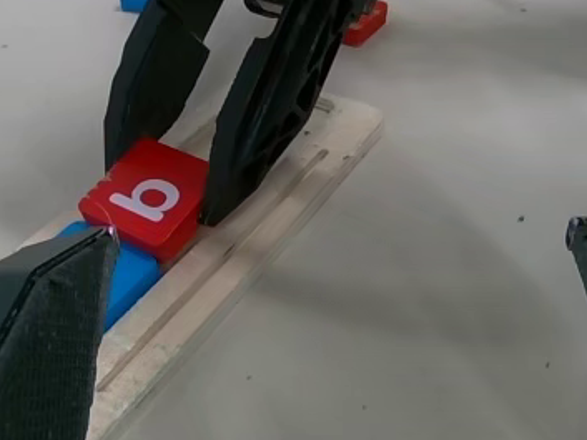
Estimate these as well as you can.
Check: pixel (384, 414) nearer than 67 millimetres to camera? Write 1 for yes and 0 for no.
0

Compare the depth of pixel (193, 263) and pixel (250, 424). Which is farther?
Pixel (193, 263).

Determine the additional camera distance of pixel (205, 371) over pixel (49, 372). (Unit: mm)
80 millimetres.

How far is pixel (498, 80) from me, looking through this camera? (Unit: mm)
254 millimetres.

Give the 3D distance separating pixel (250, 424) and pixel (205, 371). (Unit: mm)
18 millimetres.

